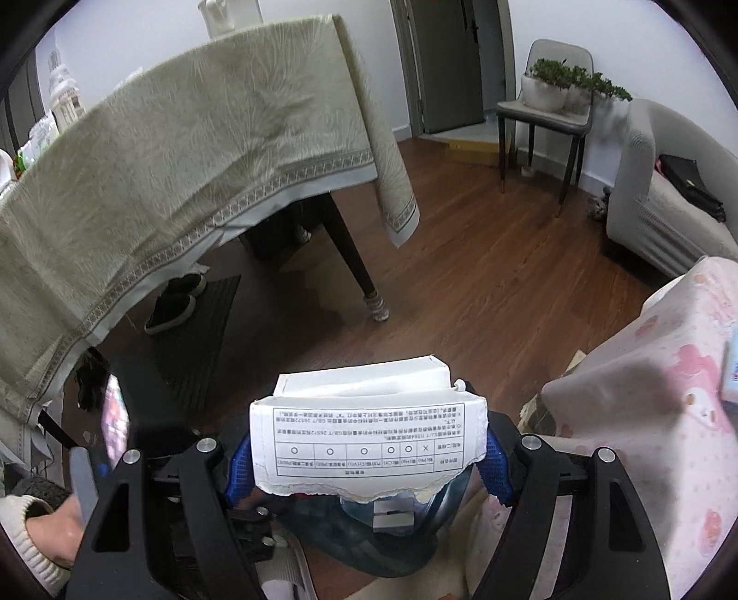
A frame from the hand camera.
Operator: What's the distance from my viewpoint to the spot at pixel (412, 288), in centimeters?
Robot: 85.0 centimeters.
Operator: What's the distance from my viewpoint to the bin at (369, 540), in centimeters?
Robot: 42.2 centimeters.
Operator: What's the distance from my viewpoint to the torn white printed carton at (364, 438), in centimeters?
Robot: 7.4 centimeters.
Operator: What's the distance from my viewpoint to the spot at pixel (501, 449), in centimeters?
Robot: 7.0 centimeters.
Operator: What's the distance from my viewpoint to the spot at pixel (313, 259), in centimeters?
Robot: 102.9 centimeters.
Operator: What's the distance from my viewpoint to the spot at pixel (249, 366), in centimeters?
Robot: 76.1 centimeters.
